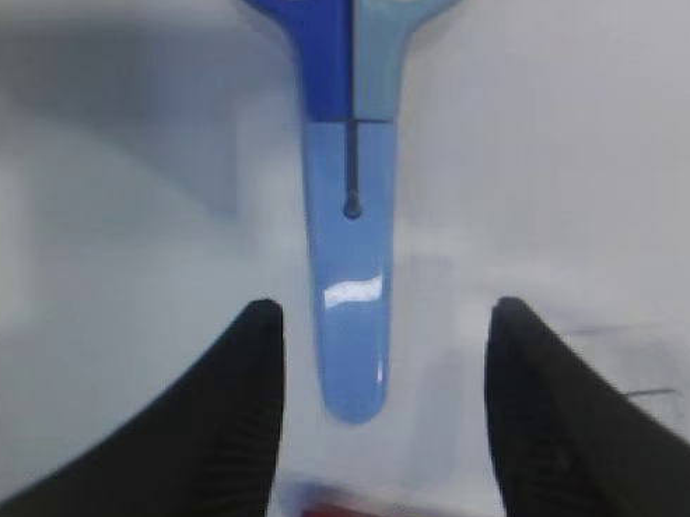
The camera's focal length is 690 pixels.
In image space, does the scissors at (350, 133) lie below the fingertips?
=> no
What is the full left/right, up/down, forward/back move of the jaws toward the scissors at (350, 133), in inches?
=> 0.3 inches to the left / 1.1 inches up / 1.3 inches forward
